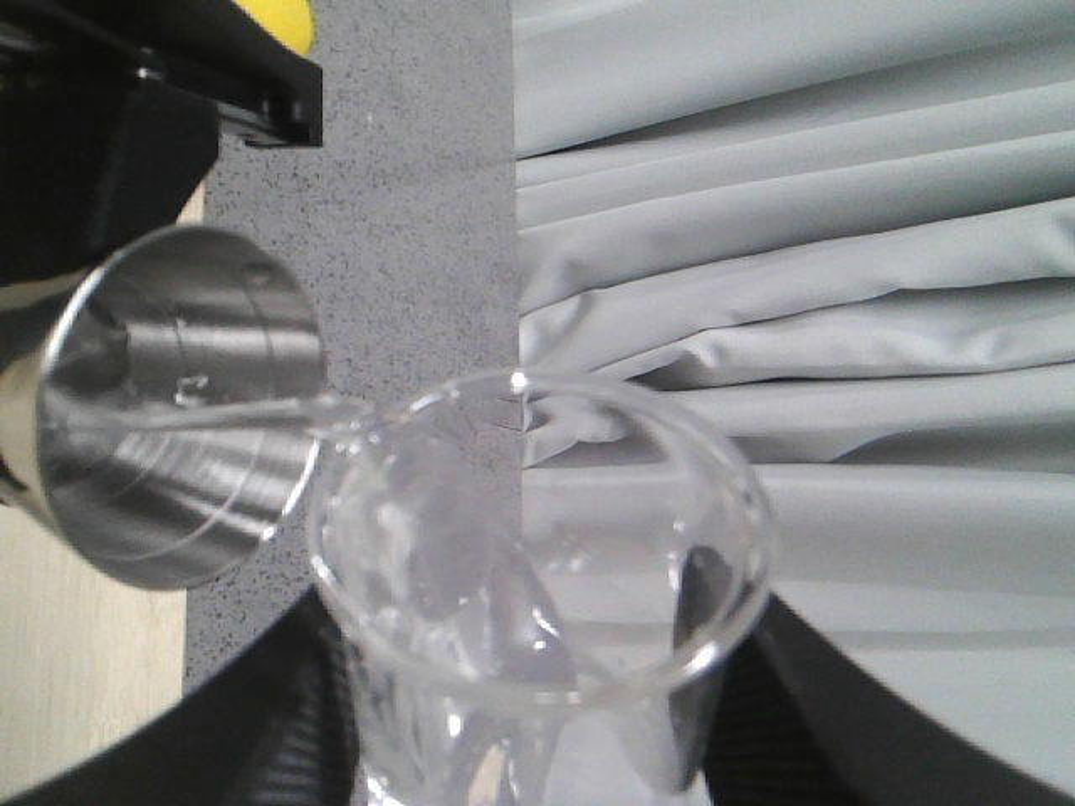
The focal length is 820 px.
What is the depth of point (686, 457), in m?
0.18
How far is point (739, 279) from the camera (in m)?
0.54
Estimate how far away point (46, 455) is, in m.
0.09
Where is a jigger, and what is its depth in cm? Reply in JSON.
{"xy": [188, 319], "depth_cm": 11.7}
